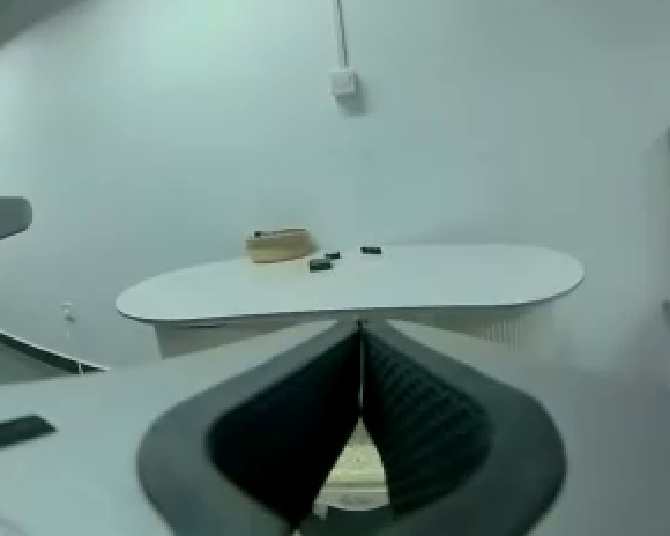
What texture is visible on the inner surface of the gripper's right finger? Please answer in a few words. A textured, grid-like pattern
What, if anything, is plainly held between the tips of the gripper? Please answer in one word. Nothing
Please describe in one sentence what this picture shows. The picture shows a dark gripper in the foreground facing a white table with rounded ends, on which a tan container and several small black objects rest in front of a pale wall.
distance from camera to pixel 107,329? About 1784 mm.
